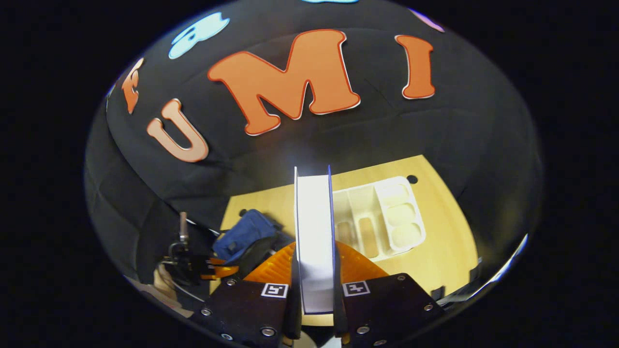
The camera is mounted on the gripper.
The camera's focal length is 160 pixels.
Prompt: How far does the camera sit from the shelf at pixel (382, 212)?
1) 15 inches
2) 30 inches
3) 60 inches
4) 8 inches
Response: 1

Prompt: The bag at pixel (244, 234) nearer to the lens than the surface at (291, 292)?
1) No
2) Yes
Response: 1

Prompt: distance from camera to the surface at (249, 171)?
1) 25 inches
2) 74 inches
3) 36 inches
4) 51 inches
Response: 1

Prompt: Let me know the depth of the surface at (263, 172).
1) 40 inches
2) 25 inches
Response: 2

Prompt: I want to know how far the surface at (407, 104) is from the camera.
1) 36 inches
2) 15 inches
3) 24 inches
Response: 2

